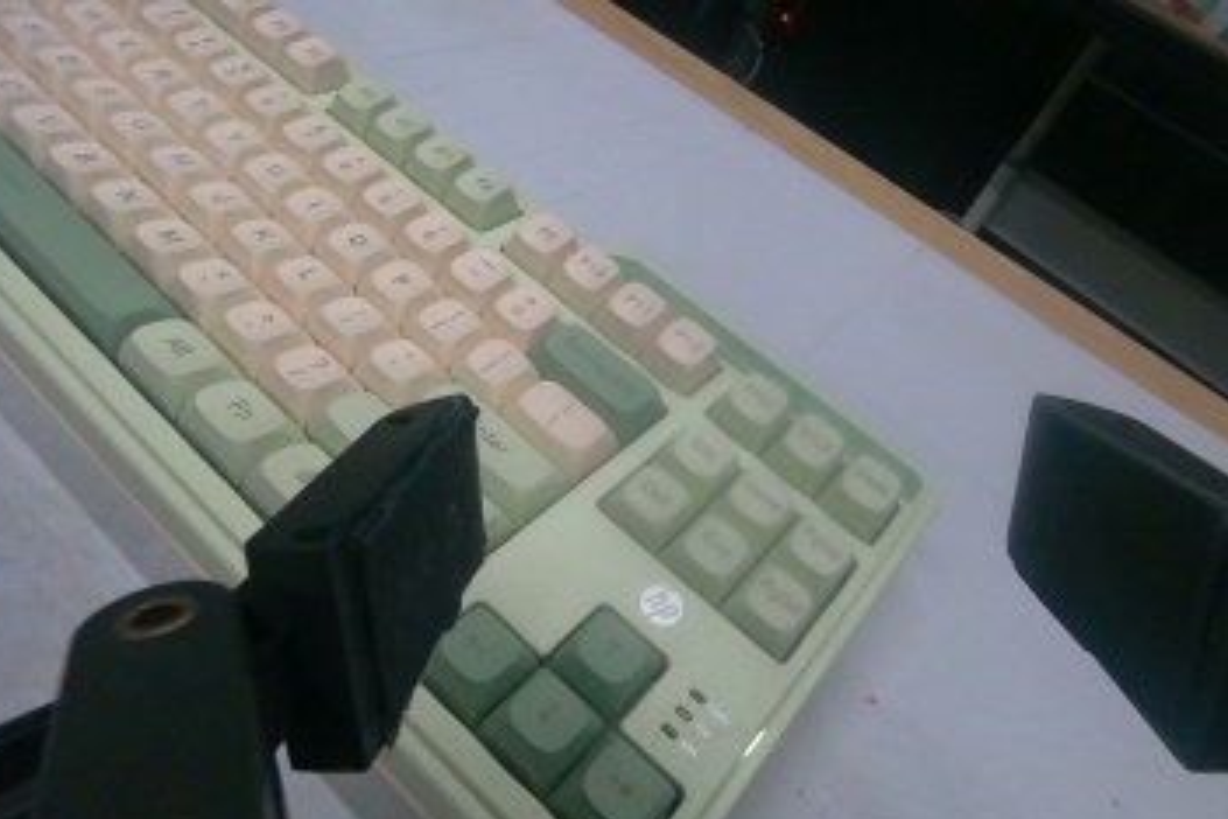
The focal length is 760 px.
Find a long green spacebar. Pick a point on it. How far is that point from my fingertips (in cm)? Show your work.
Where the fingertips would meet: pixel (741, 445), depth ≈ 11.0 cm
Long green spacebar: pixel (47, 236), depth ≈ 17.9 cm
Ahead = object depth - fingertip depth = 17.9 - 11.0 = 6.9 cm
Right of the fingertips ≈ -16.1 cm
Down from the fingertips ≈ -4.8 cm
Distance = √(ahead² + right² + down²) = √(6.9² + (-16.1)² + (-4.8)²) = 18.2 cm
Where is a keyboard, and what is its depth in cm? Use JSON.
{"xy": [253, 267], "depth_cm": 19.6}
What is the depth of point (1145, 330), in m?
1.473
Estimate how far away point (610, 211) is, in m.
0.322
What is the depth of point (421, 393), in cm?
18.6
